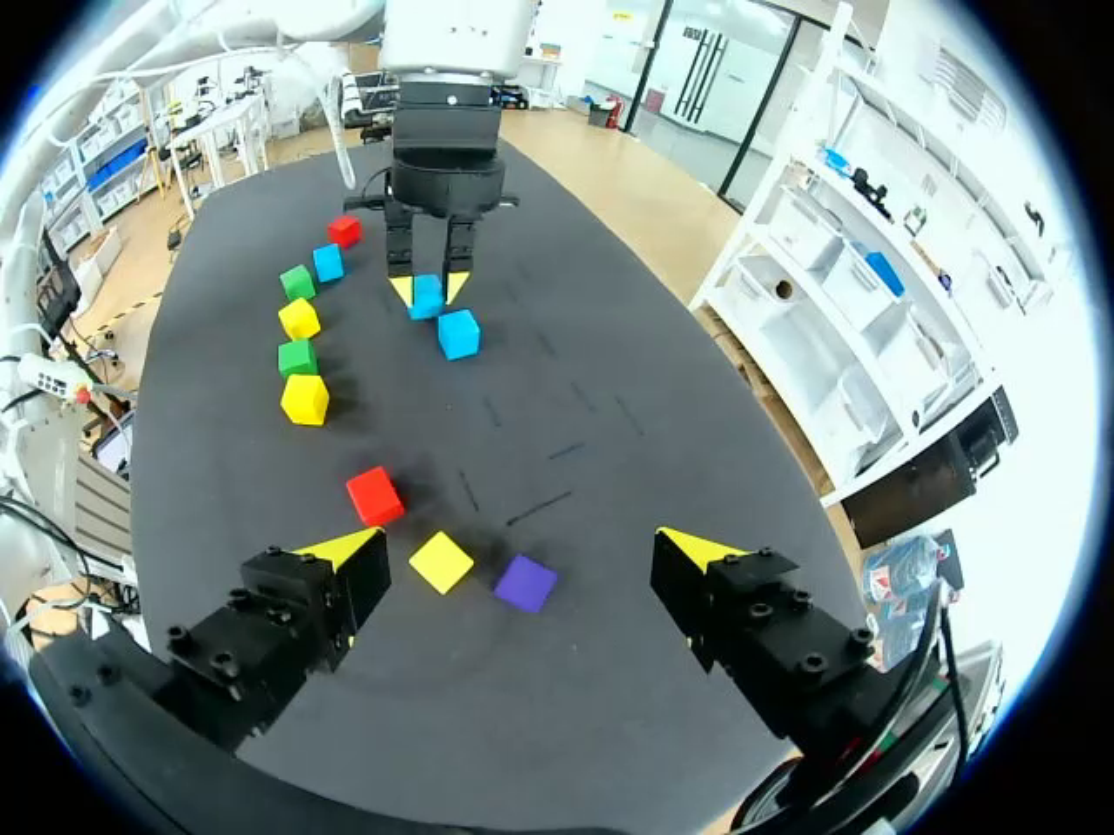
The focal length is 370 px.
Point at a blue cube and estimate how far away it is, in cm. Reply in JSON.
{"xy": [458, 329], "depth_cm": 31.3}
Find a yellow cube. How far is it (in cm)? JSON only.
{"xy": [303, 395], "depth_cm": 25.0}
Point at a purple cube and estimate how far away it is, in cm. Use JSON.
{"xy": [528, 581], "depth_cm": 21.5}
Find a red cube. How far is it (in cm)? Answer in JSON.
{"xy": [373, 494], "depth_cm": 22.5}
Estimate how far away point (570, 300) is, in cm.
40.3
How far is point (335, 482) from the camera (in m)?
0.251
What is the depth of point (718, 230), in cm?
220.6
